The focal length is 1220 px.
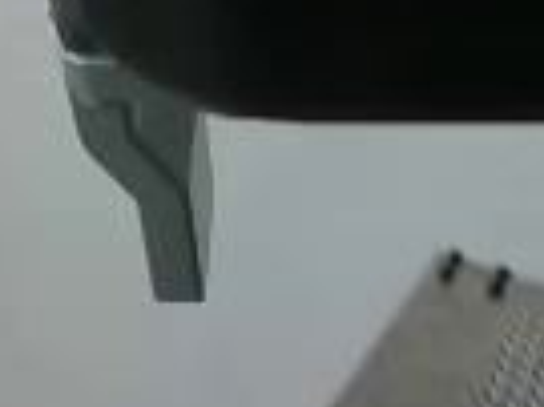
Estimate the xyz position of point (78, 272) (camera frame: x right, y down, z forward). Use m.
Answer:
(-0.213, 0.076, 1.361)

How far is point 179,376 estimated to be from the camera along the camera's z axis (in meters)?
1.36

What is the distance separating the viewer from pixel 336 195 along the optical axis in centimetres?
124.5

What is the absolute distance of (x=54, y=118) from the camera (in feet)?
4.34

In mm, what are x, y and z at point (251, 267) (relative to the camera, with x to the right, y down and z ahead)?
(-21, 68, 1295)

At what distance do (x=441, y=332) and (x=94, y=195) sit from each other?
76.0 centimetres

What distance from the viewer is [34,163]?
1343mm

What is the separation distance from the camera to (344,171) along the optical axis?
1.24 meters

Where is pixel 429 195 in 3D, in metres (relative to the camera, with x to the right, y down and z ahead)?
(0.157, -0.008, 1.214)

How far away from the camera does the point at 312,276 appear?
127.6 cm

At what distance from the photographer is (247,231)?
1286 millimetres

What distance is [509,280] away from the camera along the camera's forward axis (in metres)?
0.72

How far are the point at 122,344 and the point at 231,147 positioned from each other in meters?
0.27

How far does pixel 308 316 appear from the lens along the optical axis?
1.29 metres
